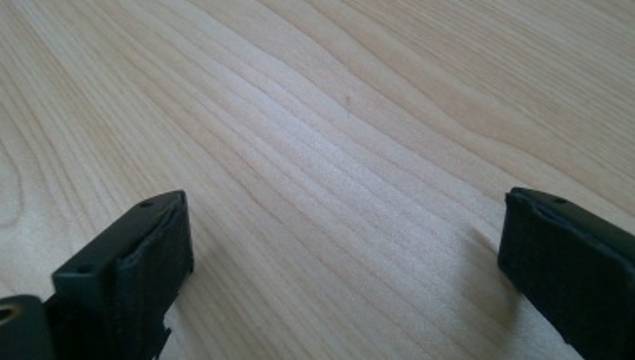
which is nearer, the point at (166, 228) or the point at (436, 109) the point at (166, 228)
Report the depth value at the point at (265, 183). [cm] roughly 11.1 cm
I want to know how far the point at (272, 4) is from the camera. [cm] roughly 15.1 cm
